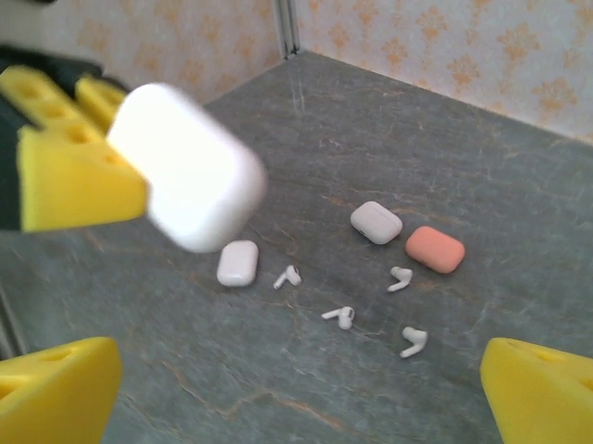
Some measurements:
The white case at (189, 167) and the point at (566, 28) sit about five hundred seventy-six millimetres from each other.
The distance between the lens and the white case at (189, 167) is one hundred twenty millimetres.
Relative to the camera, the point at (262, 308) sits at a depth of three hundred ninety-nine millimetres.
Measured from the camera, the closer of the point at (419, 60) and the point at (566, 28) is the point at (566, 28).
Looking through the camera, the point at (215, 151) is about one hundred nineteen millimetres away.
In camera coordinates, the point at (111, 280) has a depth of four hundred fifty-three millimetres.
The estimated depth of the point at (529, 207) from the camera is four hundred forty-four millimetres.
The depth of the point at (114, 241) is four hundred ninety-seven millimetres.
